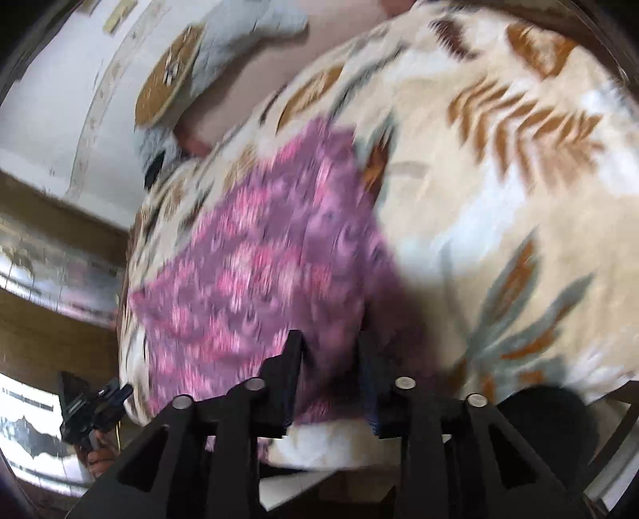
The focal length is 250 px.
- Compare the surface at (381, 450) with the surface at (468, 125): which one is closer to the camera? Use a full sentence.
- For the surface at (381, 450) versus the surface at (468, 125), closer to the camera is the surface at (381, 450).
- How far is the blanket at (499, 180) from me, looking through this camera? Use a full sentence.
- Judging by eye, the blanket at (499, 180) is 12.5 centimeters from the camera.
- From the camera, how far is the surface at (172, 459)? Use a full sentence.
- The surface at (172, 459) appears at a camera distance of 4.2 centimeters.
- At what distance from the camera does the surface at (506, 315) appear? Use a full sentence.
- The distance from the camera to the surface at (506, 315) comes out to 10.6 centimeters.
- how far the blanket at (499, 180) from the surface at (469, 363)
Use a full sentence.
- Measured in 3D, the distance from the blanket at (499, 180) to the surface at (469, 363) is 12.1 centimeters.
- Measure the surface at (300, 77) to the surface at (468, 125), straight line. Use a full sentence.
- The straight-line distance between the surface at (300, 77) and the surface at (468, 125) is 43.1 centimeters.
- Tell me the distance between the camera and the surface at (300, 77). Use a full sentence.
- The depth of the surface at (300, 77) is 40.8 centimeters.
